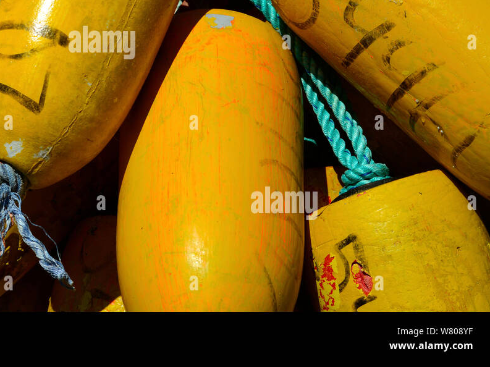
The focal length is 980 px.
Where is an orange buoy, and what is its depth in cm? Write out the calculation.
Position in the image: (200, 179)
Edge pixels: (202, 309), (227, 10)
Size in the image = sqrt((227 - 202)**2 + (309 - 10)**2) = 300 px
Actual size ~ 21.6 cm
Depth = focal length * actual size / size in the image = 980 * 21.6 / 300 = 70.6 cm
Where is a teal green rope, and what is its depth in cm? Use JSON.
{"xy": [315, 92], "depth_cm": 80.3}
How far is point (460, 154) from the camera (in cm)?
70.2
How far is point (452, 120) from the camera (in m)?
0.698
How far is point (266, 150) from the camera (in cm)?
71.3
